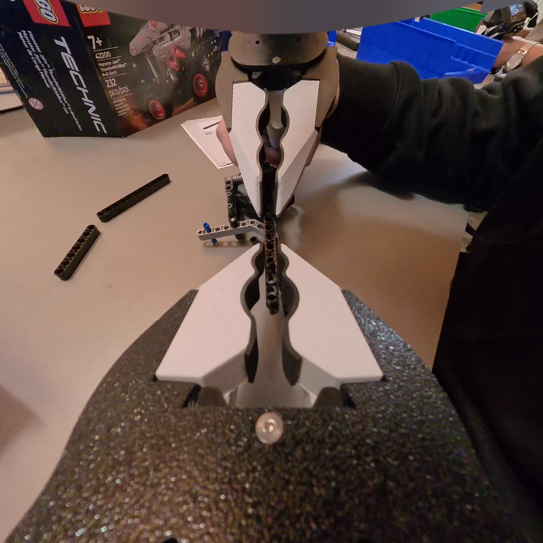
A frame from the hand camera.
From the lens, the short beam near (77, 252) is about 18.7 cm away.
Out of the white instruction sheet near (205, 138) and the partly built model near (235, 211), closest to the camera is the partly built model.
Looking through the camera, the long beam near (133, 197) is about 23.1 cm away.
